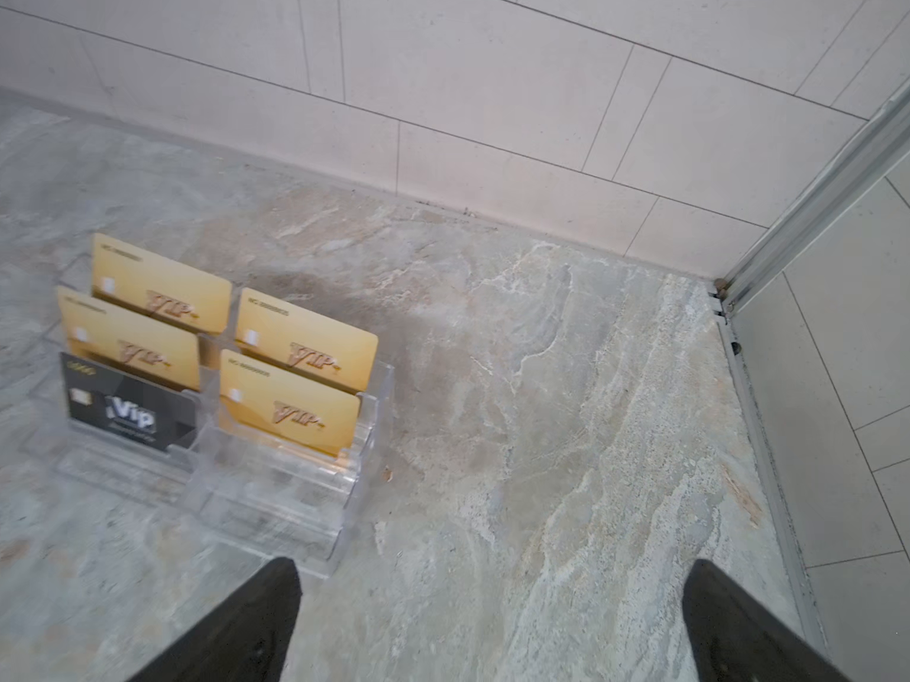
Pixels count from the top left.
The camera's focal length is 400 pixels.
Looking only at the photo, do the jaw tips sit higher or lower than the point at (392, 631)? In the photo, the jaw tips appear higher than the point at (392, 631).
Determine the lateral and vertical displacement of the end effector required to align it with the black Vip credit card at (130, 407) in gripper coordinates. Go 22.2 cm to the left and 5.3 cm down.
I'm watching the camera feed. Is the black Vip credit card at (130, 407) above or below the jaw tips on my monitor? The black Vip credit card at (130, 407) appears above the jaw tips in the frame.
